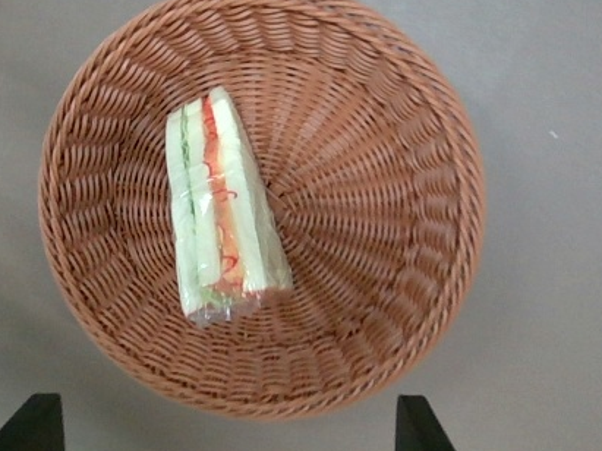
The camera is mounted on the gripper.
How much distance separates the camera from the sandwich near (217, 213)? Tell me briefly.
The sandwich near (217, 213) sits 12.9 in from the camera.

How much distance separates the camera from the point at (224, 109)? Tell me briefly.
The point at (224, 109) sits 14.4 in from the camera.

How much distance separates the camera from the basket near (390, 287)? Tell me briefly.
The basket near (390, 287) sits 16.6 in from the camera.

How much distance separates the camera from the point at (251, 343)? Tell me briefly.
The point at (251, 343) sits 17.3 in from the camera.

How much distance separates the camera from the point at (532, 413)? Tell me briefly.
The point at (532, 413) sits 18.0 in from the camera.

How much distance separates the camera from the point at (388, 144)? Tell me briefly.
The point at (388, 144) sits 16.0 in from the camera.

